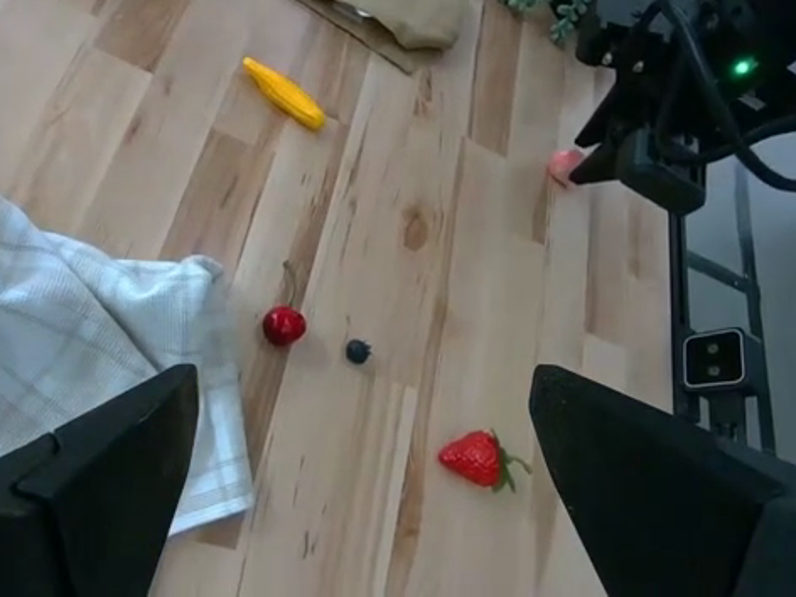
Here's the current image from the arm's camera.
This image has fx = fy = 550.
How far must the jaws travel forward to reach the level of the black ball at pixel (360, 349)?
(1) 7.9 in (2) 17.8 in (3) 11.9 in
1
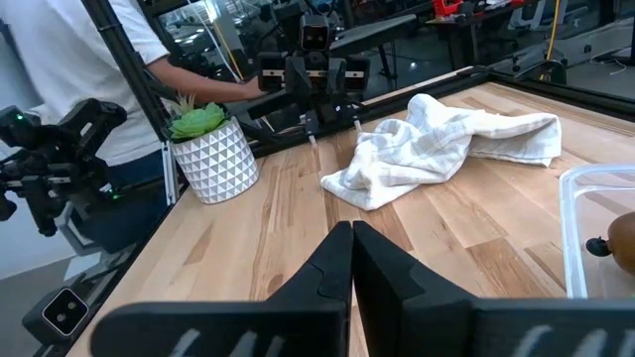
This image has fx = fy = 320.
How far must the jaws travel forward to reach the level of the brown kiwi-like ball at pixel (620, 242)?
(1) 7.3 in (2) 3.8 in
2
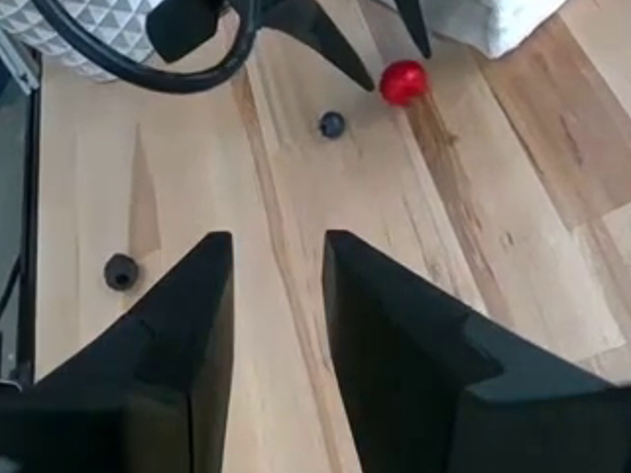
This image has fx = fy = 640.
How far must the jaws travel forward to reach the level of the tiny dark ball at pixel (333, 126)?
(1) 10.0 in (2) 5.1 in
1
